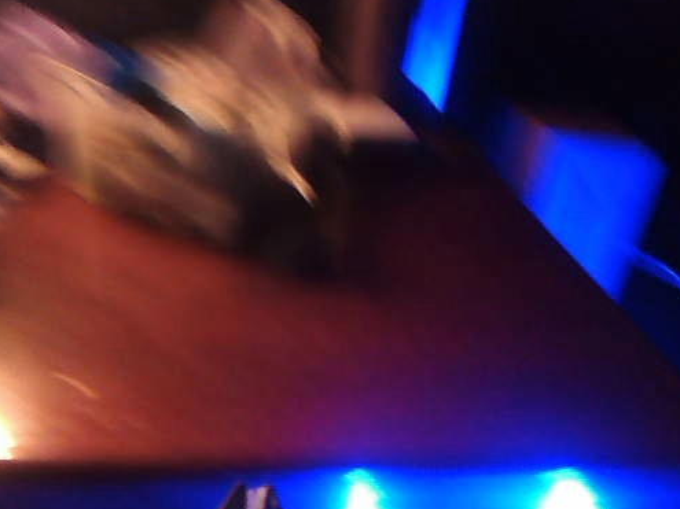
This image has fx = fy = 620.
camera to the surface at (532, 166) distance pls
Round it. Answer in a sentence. The camera sees the surface at (532, 166) at a depth of 28 inches.
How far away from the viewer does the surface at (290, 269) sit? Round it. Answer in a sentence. The z-distance from the camera to the surface at (290, 269) is 17 inches.
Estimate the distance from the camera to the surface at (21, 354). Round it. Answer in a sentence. The surface at (21, 354) has a depth from the camera of 13 inches.
